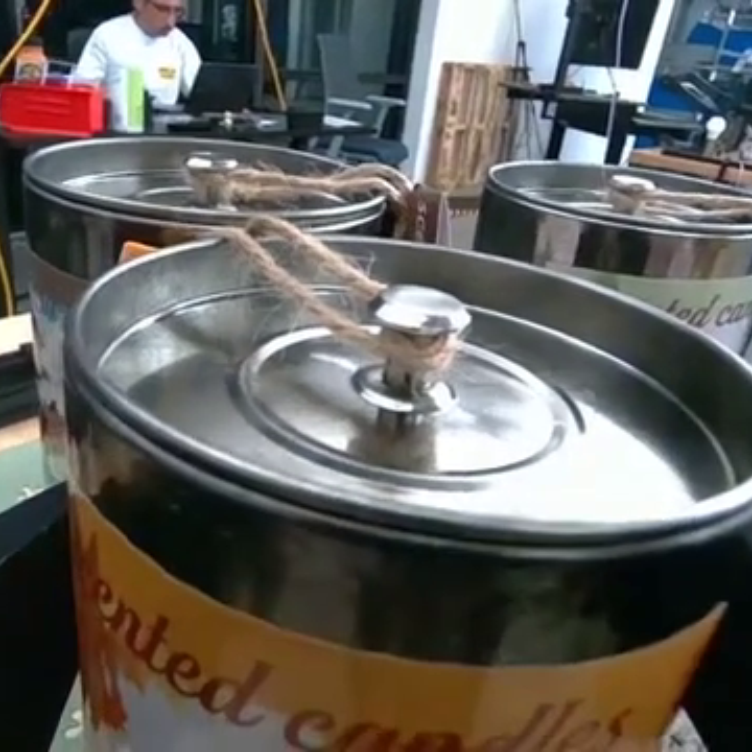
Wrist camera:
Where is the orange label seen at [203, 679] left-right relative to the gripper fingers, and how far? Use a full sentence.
Measured sideways from the fingers, the position of the orange label seen at [203, 679] is 0.020 meters to the left.
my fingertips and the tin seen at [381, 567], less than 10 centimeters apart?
yes
